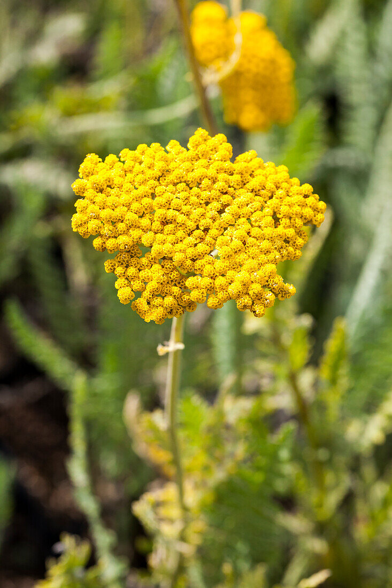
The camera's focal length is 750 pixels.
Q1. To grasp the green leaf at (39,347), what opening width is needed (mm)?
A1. 15 mm.

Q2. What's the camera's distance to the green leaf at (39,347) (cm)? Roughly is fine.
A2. 39 cm.

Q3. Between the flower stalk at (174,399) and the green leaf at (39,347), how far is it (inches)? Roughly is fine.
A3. 6 in.

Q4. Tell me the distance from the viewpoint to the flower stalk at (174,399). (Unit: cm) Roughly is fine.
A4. 27 cm.

